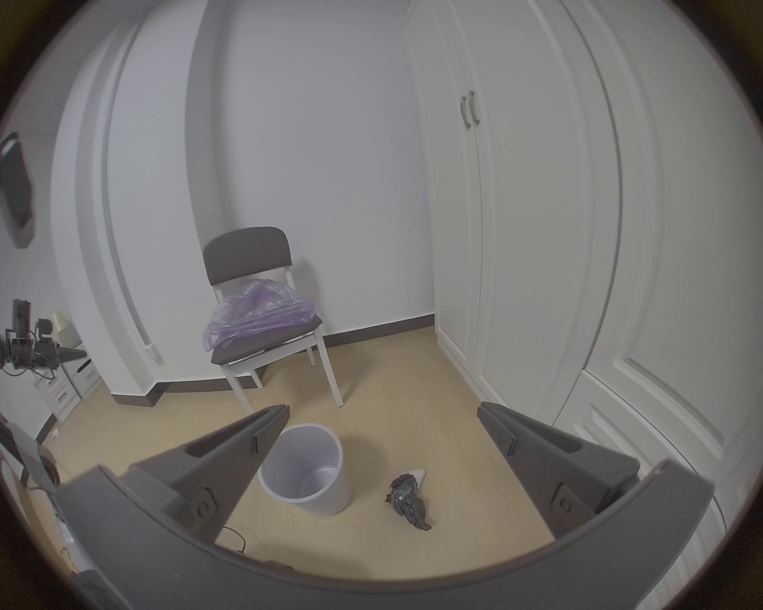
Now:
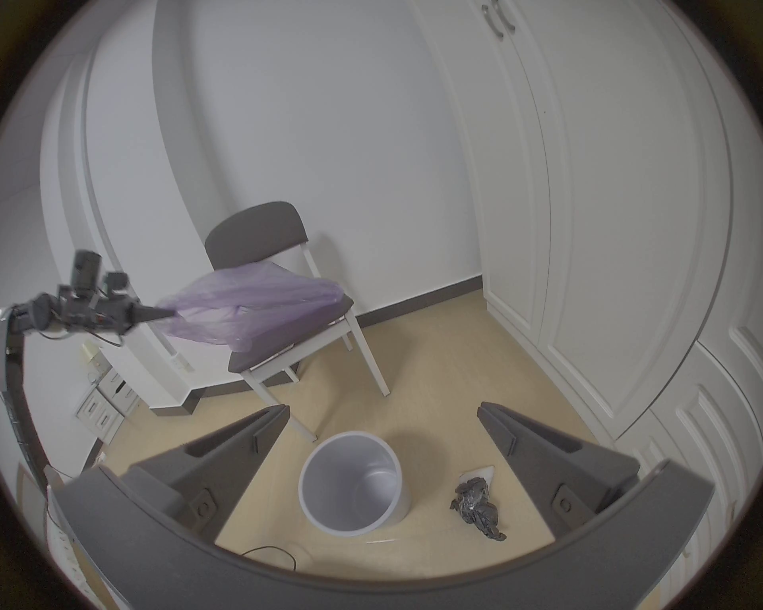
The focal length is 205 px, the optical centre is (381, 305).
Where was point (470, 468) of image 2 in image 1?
[404, 469]
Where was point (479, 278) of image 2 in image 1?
[432, 316]
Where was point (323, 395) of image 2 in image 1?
[284, 402]
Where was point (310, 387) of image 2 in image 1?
[272, 394]
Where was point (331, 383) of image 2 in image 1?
[292, 392]
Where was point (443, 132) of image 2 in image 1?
[418, 189]
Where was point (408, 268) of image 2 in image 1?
[373, 300]
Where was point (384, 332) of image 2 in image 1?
[346, 352]
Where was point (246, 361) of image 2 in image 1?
[223, 357]
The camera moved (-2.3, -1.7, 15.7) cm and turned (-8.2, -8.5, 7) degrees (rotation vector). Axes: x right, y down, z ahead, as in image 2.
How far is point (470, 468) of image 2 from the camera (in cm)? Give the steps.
In image 1: (404, 469)
Lens distortion: too large to triangulate
Estimated depth ≈ 46.0 cm
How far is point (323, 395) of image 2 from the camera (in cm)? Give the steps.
In image 1: (284, 402)
Lens distortion: too large to triangulate
Estimated depth ≈ 85.5 cm
